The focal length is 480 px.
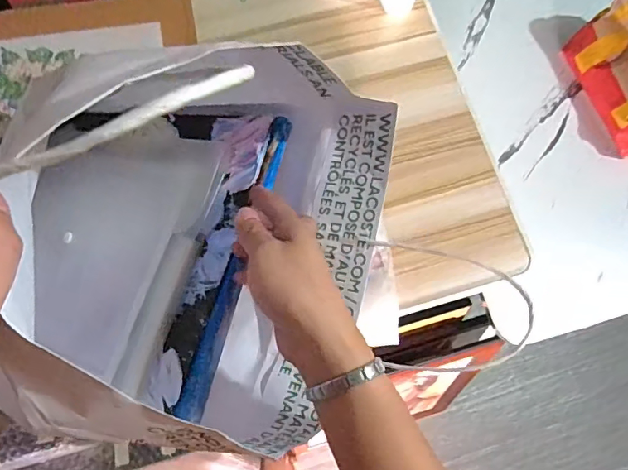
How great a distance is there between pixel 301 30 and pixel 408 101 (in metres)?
0.195

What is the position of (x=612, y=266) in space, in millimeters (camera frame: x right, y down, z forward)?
(472, 53, 773)

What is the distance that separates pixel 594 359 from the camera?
1363 millimetres

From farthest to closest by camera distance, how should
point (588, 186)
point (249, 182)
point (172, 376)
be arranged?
point (588, 186), point (249, 182), point (172, 376)

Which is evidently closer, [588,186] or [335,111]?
[335,111]

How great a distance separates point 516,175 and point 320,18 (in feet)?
1.299

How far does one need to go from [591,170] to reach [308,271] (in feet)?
2.324

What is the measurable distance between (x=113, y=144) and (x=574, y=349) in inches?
53.62

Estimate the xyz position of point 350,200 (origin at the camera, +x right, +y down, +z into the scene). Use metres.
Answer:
(0.030, -0.026, 0.403)

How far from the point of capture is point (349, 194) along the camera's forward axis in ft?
1.328

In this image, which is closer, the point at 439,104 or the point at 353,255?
the point at 353,255

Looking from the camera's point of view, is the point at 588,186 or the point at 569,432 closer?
the point at 588,186

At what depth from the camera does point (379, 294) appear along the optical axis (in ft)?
2.077

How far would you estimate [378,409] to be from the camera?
0.278 meters

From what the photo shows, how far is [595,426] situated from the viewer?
4.368 ft

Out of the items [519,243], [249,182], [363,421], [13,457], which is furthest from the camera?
[519,243]

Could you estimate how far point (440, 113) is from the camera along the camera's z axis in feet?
2.401

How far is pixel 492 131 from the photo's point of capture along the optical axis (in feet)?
2.755

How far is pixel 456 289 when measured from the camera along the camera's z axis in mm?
653

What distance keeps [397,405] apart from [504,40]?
79.8 centimetres

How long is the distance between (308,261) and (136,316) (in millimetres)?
186

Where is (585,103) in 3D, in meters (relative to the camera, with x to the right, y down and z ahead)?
(0.449, -0.214, 0.838)

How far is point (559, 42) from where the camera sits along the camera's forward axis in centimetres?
88.8
